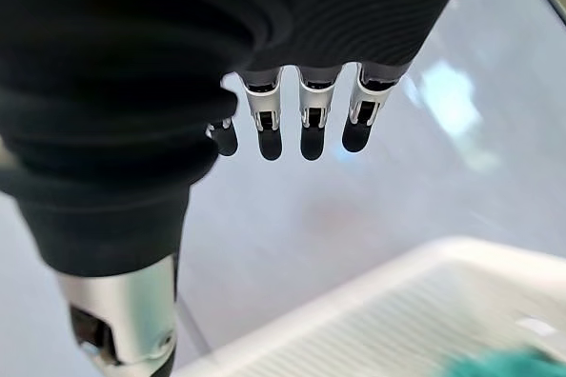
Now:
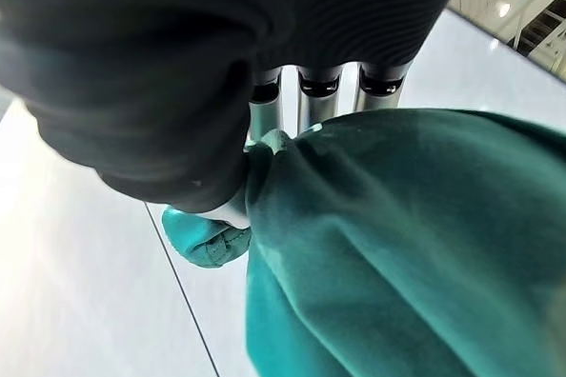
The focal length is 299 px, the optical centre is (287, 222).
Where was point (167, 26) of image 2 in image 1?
on the gripper
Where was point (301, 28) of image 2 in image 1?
on the gripper
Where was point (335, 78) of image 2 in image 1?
on the gripper
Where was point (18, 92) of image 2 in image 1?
out of view
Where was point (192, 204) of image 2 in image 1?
moved
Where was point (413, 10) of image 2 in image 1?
on the gripper
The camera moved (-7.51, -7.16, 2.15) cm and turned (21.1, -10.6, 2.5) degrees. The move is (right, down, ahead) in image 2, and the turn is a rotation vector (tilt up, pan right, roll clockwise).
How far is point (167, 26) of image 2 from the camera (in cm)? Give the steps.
In image 1: it moves with the camera, so can't triangulate
Depth by eye ≈ 4.7 cm
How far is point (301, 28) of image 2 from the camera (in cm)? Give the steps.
In image 1: it moves with the camera, so can't triangulate
Depth by eye ≈ 6.6 cm
